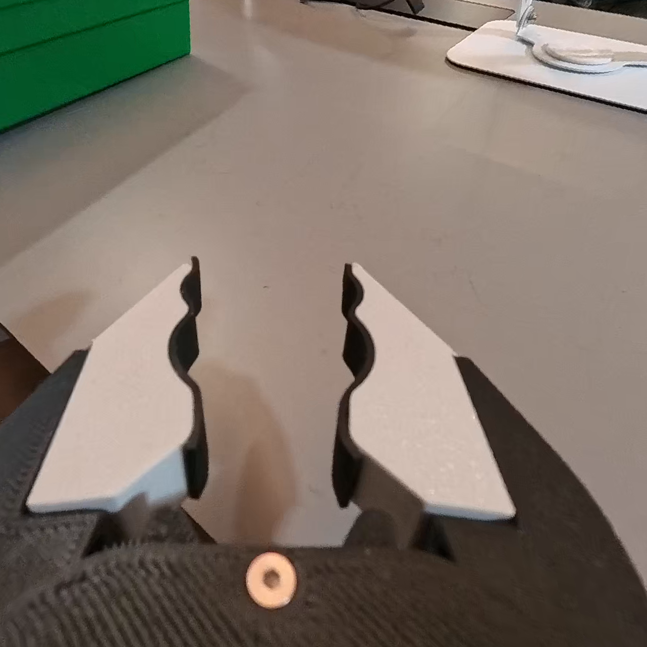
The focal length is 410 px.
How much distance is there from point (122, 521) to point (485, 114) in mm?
409

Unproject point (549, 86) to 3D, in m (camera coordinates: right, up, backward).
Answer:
(0.206, 0.225, -0.398)

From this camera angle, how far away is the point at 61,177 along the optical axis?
0.881 ft

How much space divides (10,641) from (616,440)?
0.702ft

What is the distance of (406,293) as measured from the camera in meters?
0.231

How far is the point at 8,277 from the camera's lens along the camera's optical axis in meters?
0.210

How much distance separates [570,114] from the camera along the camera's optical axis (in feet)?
1.225

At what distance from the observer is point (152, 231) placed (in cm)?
24.2

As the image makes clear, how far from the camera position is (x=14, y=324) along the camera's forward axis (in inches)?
7.57

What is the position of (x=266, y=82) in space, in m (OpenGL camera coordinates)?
(-0.061, 0.241, -0.383)

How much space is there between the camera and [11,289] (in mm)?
205

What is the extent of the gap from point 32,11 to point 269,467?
36.2 centimetres

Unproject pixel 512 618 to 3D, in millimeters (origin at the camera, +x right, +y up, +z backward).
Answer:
(21, -33, -52)

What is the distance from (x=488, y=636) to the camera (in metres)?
0.051

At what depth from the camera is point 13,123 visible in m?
0.293
